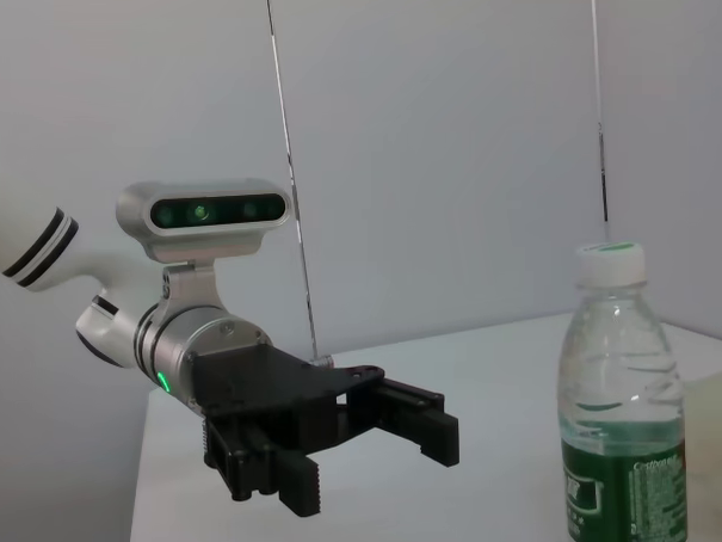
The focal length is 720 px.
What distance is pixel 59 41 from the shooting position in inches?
30.09

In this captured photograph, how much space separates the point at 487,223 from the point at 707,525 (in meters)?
0.529

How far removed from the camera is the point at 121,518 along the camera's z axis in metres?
0.855

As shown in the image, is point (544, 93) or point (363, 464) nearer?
point (363, 464)

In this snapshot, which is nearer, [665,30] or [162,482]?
[162,482]

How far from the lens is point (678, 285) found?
0.829 metres

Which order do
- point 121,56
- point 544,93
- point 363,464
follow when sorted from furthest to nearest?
point 544,93 → point 121,56 → point 363,464

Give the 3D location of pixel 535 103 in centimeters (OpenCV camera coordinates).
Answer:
(21.6, -20.8, 89.7)

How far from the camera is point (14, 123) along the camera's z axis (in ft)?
2.519

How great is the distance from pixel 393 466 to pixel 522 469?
96 millimetres

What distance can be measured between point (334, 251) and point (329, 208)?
2.07 inches

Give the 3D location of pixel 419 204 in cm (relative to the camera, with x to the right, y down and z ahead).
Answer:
(7.2, -8.2, 88.6)

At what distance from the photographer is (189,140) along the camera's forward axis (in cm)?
81.0

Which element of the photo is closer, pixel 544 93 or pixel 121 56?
pixel 121 56

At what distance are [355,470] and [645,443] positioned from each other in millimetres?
257

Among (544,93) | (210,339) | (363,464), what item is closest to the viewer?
(210,339)

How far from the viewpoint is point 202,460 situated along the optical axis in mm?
602

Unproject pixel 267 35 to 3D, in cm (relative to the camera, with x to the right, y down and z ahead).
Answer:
(-10.4, -26.3, 81.1)

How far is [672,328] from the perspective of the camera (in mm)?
839

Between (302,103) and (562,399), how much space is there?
0.560 meters

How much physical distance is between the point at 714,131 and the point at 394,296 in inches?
15.58

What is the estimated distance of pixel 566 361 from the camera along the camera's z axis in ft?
1.197

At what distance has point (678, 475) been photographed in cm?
35.0
